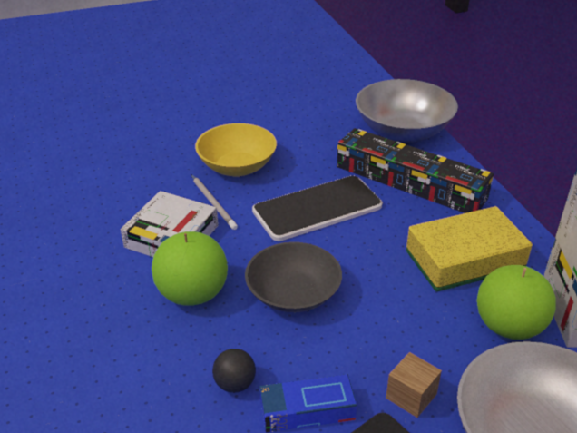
Prompt: Calculate the distance from the bowl at (236, 148) to the box at (415, 171).
A: 174 mm B: 251 mm C: 121 mm D: 362 mm
Response: B

Prompt: what is distance of the box at (415, 171) to the camera
A: 602 mm B: 853 mm C: 1713 mm D: 1208 mm
Response: B

Prompt: Now find how far pixel (489, 236) is from pixel (200, 280).
A: 480 mm B: 318 mm C: 726 mm
Response: B

Prompt: Where along the depth axis is the bowl at (236, 148), counting from the camera?
A: 950 mm B: 208 mm C: 97 mm D: 444 mm
Response: A

Prompt: Depth of pixel (244, 246) from the viewer?
A: 1533 mm B: 216 mm C: 798 mm D: 415 mm
Response: C

Prompt: Please give distance of pixel (347, 378) from pixel (540, 333).
A: 347 mm B: 81 mm C: 213 mm D: 131 mm
Response: C

Prompt: When you look at this photo, can you tell me which of the two, pixel (399, 159) or pixel (347, 378), is positioned farther away from the camera that took it?
A: pixel (347, 378) B: pixel (399, 159)
Response: B

